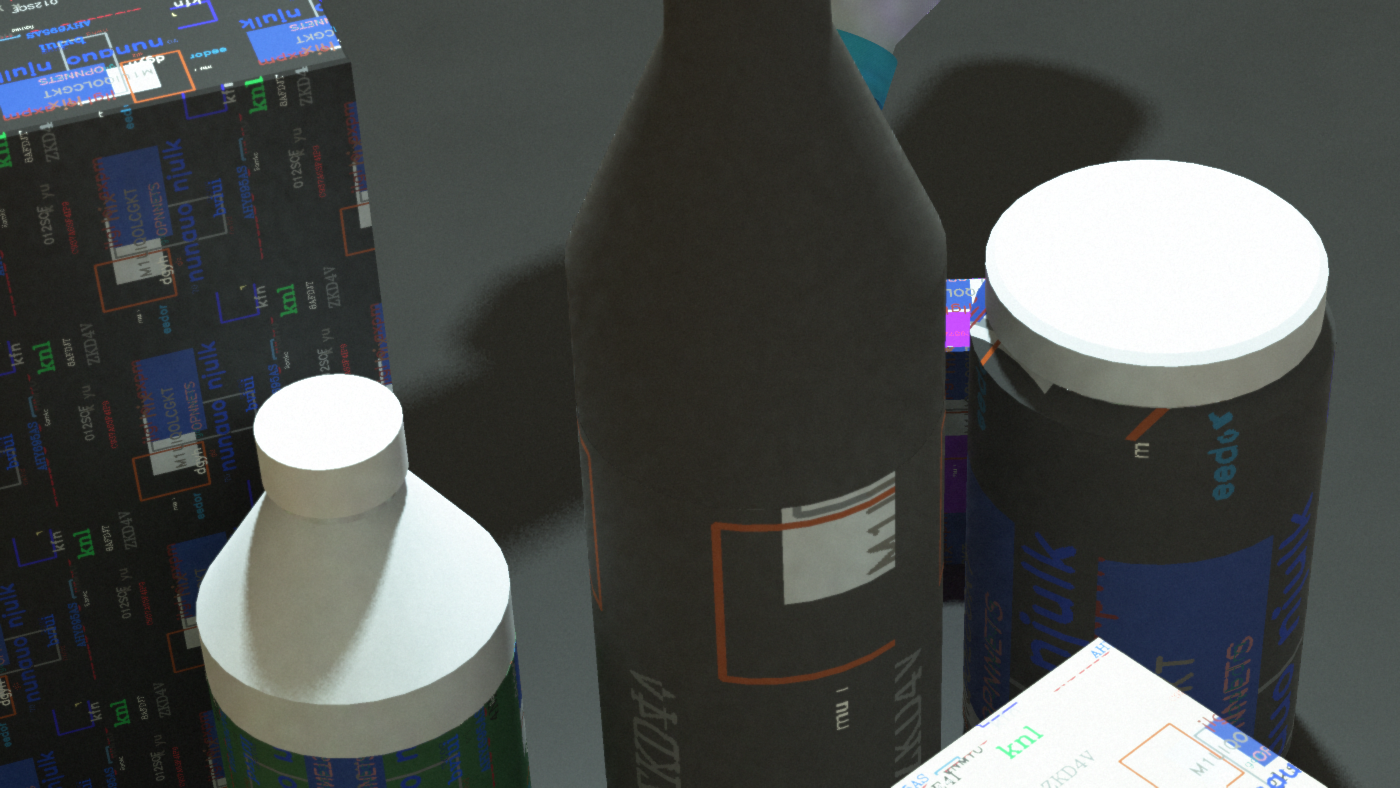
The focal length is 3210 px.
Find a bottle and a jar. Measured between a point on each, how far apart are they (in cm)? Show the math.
Bottle: at (358, 614), depth ≈ 65.0 cm
Jar: at (1147, 438), depth ≈ 67.9 cm
Gap across the image ≈ 16.8 cm
Depth gap = 67.9 - 65.0 = 2.9 cm
Straight-line distance = √(gap across the image² + depth gap²) = √(16.8² + 2.9²) = 17.0 cm
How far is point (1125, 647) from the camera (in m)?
0.72
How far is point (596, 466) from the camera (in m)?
0.65
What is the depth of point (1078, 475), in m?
0.69
